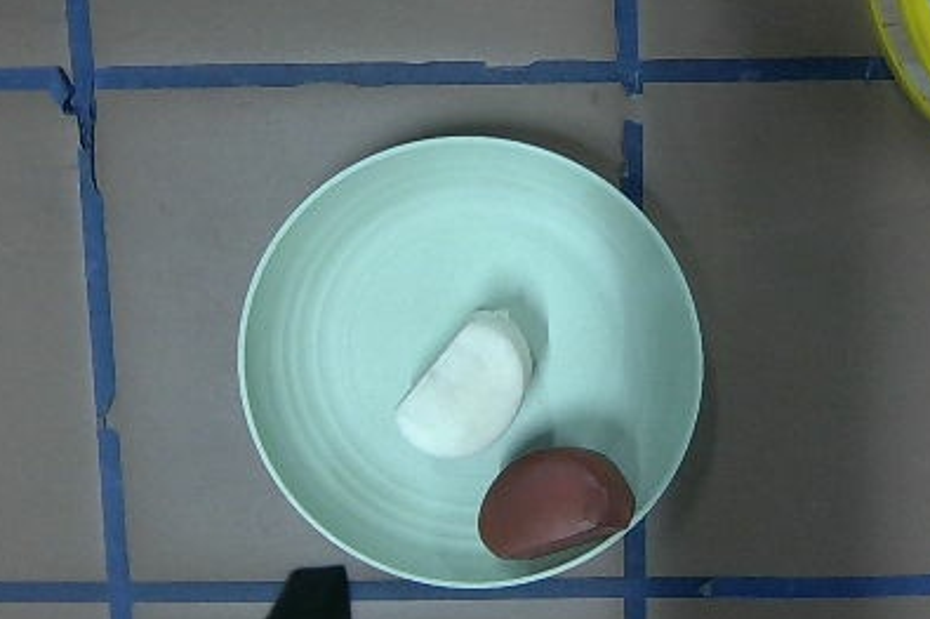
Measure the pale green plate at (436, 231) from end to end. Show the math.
Real span ~ 19.8 cm
Endpoints: (241, 361), (700, 361)
Apparent span = 700 - 241 = 459 px
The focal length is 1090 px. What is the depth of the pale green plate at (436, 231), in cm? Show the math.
Depth = focal length * real span / apparent span = 1090 * 19.8 / 459 = 47.0 cm
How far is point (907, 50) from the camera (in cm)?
43.7
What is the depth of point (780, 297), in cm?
49.2
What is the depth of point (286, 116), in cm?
48.3
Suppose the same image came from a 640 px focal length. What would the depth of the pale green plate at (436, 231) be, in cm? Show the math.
Depth = focal length * real span / apparent span = 640 * 19.8 / 459 = 27.6 cm
